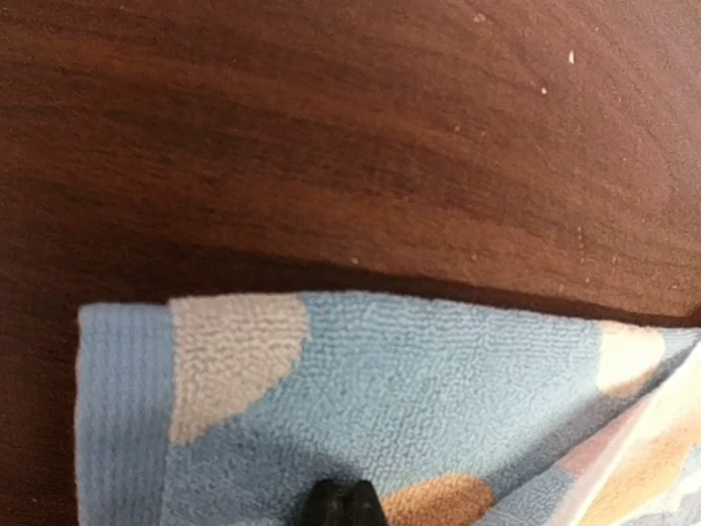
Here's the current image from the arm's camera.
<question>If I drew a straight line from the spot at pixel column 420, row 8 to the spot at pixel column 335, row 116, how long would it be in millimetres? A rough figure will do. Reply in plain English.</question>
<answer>The distance separating the spot at pixel column 420, row 8 and the spot at pixel column 335, row 116 is roughly 38 mm.</answer>
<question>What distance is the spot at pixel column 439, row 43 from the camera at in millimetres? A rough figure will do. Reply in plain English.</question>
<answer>The range from the camera to the spot at pixel column 439, row 43 is 101 mm.</answer>
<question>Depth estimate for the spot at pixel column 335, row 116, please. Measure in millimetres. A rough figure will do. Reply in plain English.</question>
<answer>The spot at pixel column 335, row 116 appears at a camera distance of 91 mm.</answer>
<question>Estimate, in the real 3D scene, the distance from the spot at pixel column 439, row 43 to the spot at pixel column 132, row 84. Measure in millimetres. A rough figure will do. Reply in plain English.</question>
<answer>The estimated distance from the spot at pixel column 132, row 84 to the spot at pixel column 439, row 43 is 71 mm.</answer>
